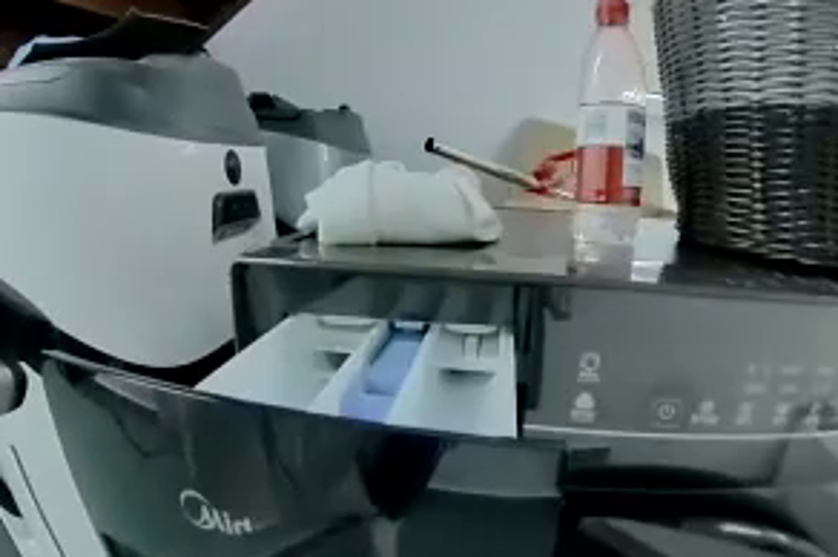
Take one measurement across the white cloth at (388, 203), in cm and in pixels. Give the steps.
Real span ~ 13.7 cm
Endpoints: (304, 206), (485, 200)
Span in pixels = sqrt((485 - 304)**2 + (206 - 200)**2) = 181 px
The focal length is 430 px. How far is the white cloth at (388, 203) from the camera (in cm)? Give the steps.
Distance from the camera = focal length * real span / span in pixels = 430 * 13.7 / 181 = 32.5 cm
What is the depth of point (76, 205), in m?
0.376
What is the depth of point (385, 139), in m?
1.605
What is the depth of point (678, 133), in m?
0.412
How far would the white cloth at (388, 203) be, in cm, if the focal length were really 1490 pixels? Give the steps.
Distance from the camera = focal length * real span / span in pixels = 1490 * 13.7 / 181 = 112.8 cm
